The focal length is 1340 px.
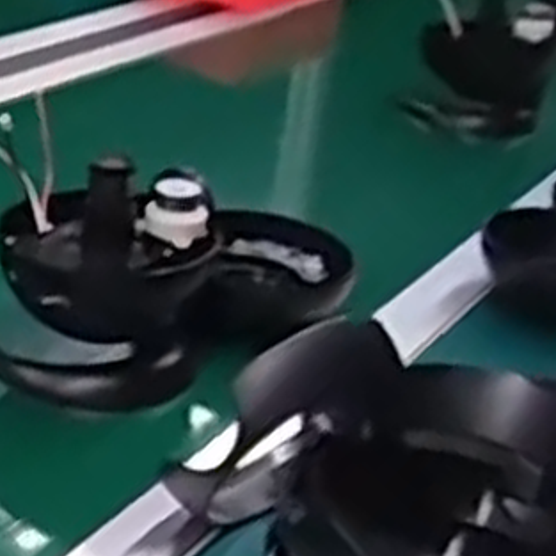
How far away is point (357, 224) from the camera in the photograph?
1.851 m

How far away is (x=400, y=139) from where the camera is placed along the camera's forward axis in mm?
1621

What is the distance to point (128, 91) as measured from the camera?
5.982 ft

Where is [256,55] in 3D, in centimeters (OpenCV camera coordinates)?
(-2.7, -27.5, 166.9)

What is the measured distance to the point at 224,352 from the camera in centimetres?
76.7

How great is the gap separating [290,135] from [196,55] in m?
0.163

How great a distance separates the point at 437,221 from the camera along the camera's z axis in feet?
5.762

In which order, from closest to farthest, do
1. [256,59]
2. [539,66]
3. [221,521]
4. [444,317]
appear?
1. [221,521]
2. [444,317]
3. [539,66]
4. [256,59]

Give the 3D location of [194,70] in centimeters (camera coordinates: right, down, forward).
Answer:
(-10.6, -26.3, 169.7)

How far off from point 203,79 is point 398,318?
898 mm

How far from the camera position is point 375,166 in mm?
1719

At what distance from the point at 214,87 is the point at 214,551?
1.194 meters

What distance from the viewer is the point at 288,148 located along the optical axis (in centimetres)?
176.0

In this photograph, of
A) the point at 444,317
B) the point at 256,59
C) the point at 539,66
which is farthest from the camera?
the point at 256,59

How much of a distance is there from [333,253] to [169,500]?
283mm

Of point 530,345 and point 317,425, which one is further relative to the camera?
point 530,345

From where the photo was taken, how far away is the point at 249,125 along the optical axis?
1.743 metres

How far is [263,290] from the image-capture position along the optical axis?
0.791 m

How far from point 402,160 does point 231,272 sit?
0.877 metres

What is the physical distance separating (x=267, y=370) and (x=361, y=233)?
131.3 cm

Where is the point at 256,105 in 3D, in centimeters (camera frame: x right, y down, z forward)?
(-2.8, -22.1, 172.6)

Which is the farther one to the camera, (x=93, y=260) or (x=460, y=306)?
(x=460, y=306)

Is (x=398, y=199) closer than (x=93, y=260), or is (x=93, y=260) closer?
(x=93, y=260)
